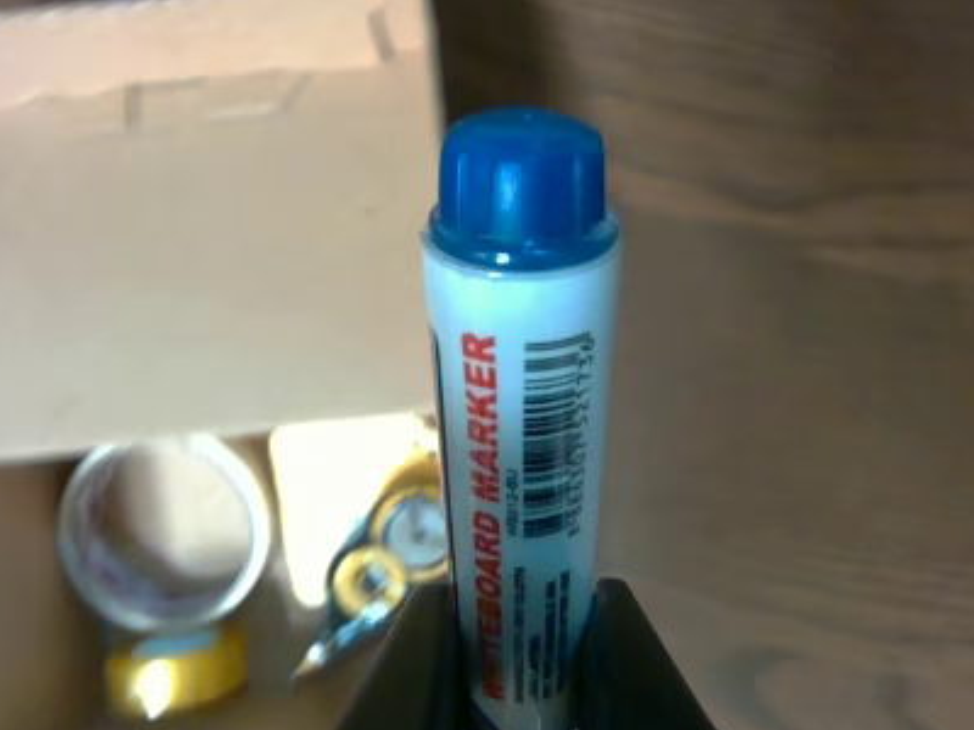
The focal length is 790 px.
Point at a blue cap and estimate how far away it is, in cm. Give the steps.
Position in the image: (517, 220)
Opposite edges: (441, 188), (602, 188)
Size in pixels = 602 - 441 = 161 px
Physical size ≈ 1.2 cm
Distance from the camera = focal length · physical size / size in pixels = 790 · 1.2 / 161 = 5.9 cm
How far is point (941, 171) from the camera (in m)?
0.35
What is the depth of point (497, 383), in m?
0.06
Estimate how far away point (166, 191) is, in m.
0.28
